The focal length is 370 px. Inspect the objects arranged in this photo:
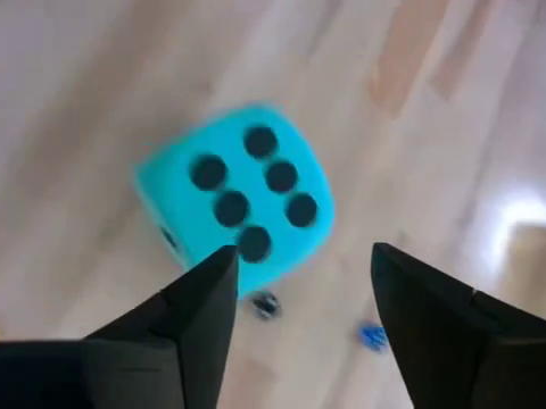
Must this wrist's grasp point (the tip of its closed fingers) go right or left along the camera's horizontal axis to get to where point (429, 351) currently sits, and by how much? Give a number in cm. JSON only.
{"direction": "right", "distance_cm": 2.0}

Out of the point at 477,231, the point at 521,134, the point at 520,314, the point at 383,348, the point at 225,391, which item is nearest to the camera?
the point at 520,314

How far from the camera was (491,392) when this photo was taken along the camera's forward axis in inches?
2.24

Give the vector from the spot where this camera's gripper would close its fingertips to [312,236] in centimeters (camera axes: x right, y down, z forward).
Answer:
(0.7, -0.3, 7.1)

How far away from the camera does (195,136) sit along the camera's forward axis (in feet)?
0.538

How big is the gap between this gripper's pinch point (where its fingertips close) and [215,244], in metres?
0.064

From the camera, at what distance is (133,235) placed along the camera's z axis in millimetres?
225

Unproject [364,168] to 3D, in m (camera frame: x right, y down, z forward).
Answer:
(0.072, -0.028, 0.289)

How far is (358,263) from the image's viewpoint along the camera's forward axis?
279 millimetres

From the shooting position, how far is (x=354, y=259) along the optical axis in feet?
0.911

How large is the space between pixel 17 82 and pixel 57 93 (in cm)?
2.0

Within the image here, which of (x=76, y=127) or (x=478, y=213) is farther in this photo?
(x=478, y=213)

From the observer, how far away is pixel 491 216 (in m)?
0.333

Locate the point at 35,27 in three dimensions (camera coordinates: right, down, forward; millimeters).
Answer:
(-138, -103, 217)

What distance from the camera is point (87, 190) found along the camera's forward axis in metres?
0.219

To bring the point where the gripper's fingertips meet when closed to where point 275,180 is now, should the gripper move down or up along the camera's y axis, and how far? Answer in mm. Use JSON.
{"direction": "up", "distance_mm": 30}

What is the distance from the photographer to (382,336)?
0.278 metres

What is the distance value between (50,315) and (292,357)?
0.495 ft

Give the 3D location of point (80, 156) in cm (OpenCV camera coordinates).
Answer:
(-11.3, -2.8, 21.9)

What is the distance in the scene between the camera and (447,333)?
0.068 meters

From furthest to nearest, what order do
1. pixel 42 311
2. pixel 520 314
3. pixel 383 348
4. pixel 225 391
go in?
pixel 383 348, pixel 225 391, pixel 42 311, pixel 520 314

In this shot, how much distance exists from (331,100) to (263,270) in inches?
6.60

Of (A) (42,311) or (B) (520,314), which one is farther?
(A) (42,311)

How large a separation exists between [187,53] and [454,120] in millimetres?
236

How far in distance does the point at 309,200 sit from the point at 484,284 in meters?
0.230

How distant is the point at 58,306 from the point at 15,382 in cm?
19.9
